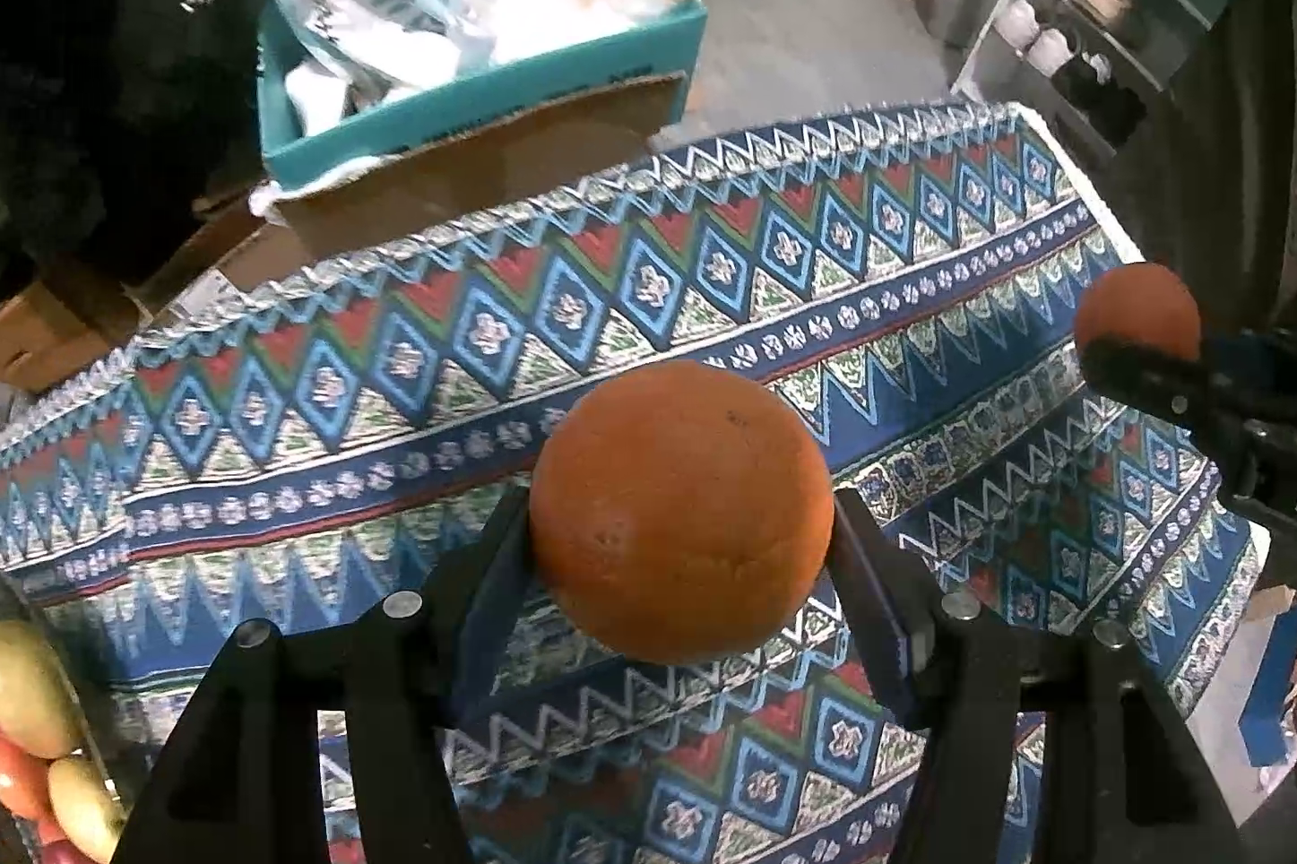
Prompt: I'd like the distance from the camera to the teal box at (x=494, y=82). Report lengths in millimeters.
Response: 324

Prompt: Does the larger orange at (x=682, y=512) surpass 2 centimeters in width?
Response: Yes.

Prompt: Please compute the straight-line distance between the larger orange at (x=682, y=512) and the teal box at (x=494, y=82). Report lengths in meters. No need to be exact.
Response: 0.34

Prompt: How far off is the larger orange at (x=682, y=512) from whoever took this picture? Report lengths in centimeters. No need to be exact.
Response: 9

